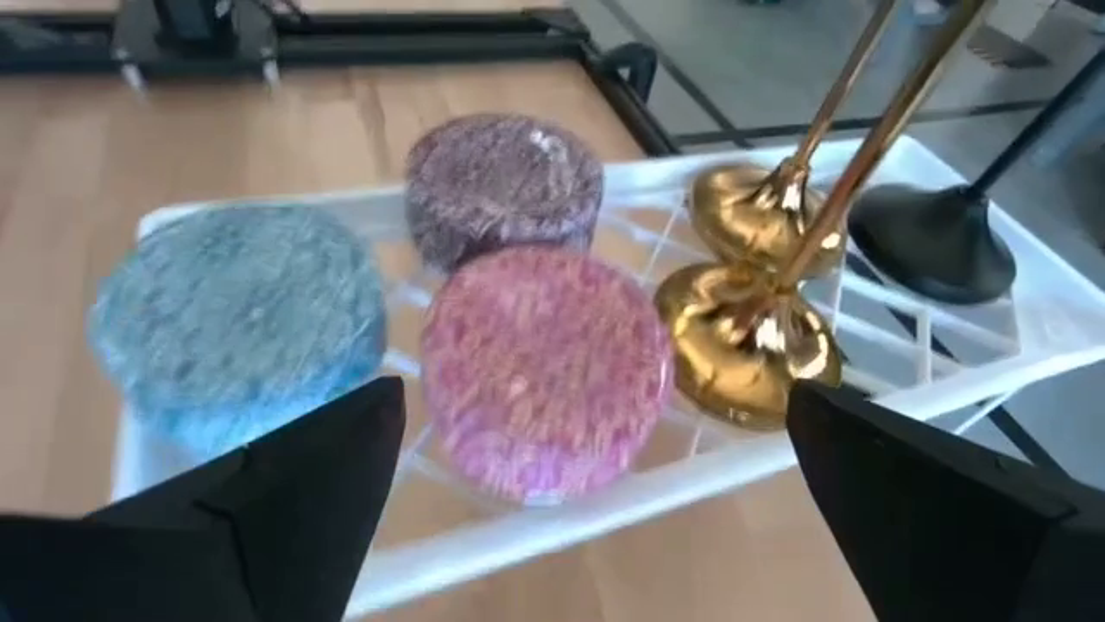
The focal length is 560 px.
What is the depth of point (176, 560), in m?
0.051
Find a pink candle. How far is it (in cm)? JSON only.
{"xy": [544, 365], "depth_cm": 12.6}
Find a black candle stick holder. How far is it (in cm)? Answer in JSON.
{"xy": [933, 239], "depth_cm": 22.2}
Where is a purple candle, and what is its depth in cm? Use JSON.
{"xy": [505, 180], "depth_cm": 16.4}
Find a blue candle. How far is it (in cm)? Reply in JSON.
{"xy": [239, 329], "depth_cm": 12.0}
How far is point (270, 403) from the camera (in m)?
0.115
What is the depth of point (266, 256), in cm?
13.3
